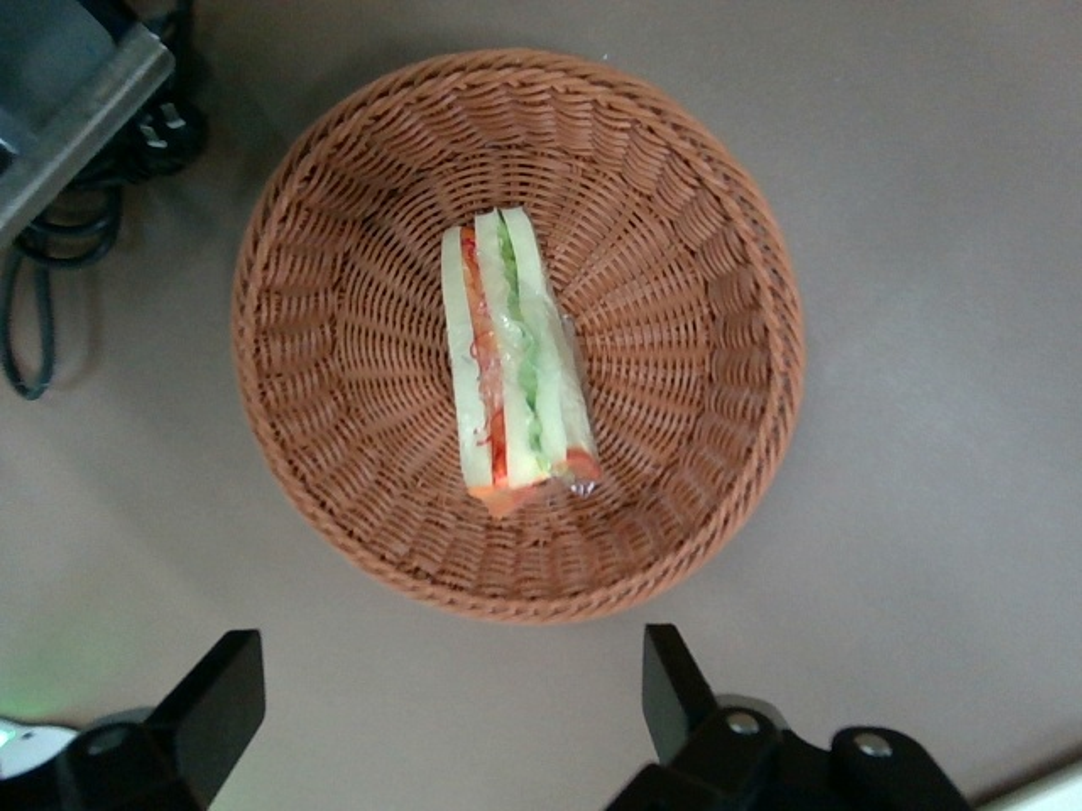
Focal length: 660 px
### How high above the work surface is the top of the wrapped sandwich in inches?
5 inches.

